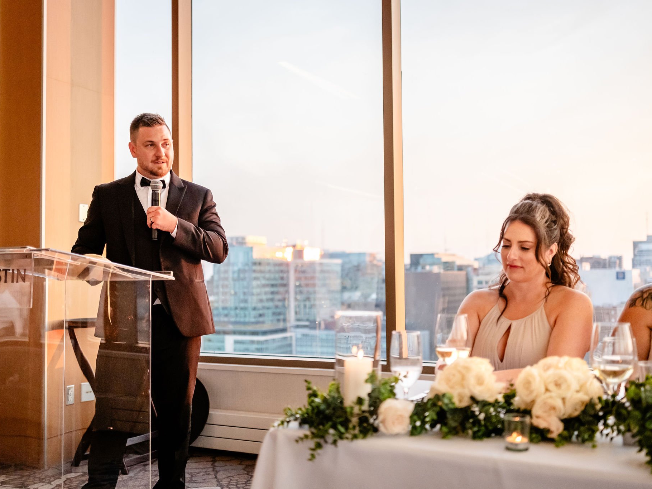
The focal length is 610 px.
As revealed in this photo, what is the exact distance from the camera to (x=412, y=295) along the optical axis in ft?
11.4

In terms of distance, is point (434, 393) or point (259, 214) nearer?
point (434, 393)

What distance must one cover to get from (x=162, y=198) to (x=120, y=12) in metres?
2.17

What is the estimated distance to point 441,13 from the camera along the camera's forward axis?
3.40 meters

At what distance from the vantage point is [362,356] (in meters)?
1.15

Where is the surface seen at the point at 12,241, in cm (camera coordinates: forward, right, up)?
(388, -199, 2)

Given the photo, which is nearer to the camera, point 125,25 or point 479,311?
point 479,311

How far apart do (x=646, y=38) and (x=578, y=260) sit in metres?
1.13

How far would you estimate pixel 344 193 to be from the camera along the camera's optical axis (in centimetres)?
369

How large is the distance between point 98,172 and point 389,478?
3.49 metres

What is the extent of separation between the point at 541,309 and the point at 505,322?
0.13 meters

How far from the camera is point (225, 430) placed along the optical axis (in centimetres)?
370

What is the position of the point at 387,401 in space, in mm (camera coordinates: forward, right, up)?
(1097, 111, -284)

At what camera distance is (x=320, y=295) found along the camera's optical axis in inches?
149

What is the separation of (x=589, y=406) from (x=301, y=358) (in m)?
2.76

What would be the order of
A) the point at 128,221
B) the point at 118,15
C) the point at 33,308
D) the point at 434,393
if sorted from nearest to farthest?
the point at 434,393 < the point at 33,308 < the point at 128,221 < the point at 118,15

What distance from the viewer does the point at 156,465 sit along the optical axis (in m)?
2.96

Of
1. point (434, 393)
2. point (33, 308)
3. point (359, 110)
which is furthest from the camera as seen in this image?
point (359, 110)

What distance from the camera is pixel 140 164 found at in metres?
2.82

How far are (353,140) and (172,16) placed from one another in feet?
4.96

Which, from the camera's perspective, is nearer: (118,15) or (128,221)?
(128,221)

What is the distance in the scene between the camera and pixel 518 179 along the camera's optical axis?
3.18 meters

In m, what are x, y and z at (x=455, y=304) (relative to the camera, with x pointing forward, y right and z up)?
(3.33, 0.71, -0.33)
